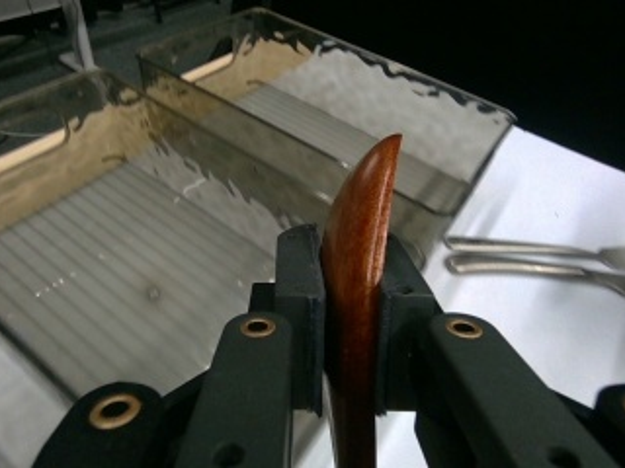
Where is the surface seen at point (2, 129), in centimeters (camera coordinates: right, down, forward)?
(-19.3, -6.5, 25.4)

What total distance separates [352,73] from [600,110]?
509 millimetres

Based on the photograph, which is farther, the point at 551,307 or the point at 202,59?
the point at 202,59

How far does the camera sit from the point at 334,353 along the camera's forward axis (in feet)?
0.271

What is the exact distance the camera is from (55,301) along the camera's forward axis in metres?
0.250

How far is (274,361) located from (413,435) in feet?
0.659

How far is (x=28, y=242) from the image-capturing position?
27.4cm

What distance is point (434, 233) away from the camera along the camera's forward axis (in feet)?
0.816

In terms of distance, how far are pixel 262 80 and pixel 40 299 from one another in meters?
0.305

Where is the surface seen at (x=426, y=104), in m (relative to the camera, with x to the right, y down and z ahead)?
(0.097, -0.111, 0.364)

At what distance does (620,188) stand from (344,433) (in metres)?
0.453

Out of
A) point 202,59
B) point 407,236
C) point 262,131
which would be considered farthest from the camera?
point 202,59

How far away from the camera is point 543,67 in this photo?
27.57 inches

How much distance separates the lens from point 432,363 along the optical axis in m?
0.067

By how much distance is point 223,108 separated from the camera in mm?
287

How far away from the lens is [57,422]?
0.207 meters

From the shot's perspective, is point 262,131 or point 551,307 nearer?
point 262,131
